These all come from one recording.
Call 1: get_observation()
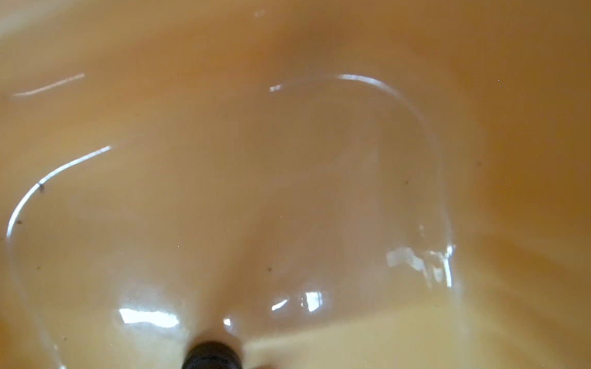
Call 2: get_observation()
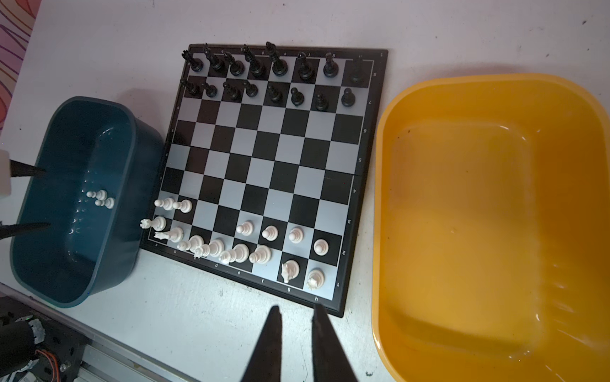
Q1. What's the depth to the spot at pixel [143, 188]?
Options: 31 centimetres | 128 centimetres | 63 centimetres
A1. 31 centimetres

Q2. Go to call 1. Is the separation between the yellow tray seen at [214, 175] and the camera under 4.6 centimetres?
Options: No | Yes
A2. No

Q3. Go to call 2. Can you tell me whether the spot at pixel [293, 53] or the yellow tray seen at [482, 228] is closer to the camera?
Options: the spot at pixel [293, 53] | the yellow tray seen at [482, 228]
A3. the yellow tray seen at [482, 228]

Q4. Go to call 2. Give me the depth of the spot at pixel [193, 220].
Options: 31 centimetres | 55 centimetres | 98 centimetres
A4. 31 centimetres

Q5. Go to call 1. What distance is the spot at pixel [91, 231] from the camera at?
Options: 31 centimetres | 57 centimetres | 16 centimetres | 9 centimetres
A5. 9 centimetres

